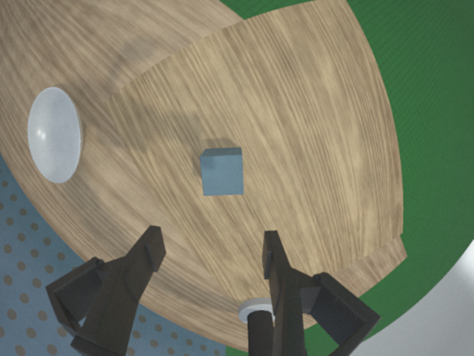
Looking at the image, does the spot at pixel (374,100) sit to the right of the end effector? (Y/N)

Y

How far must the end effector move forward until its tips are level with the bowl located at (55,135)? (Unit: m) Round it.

0.14 meters

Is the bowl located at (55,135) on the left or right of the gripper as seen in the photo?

left

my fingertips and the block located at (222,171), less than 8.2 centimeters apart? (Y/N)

N

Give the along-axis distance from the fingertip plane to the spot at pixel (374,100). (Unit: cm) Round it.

16 centimeters

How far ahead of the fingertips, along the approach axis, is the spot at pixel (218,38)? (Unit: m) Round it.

0.15 meters

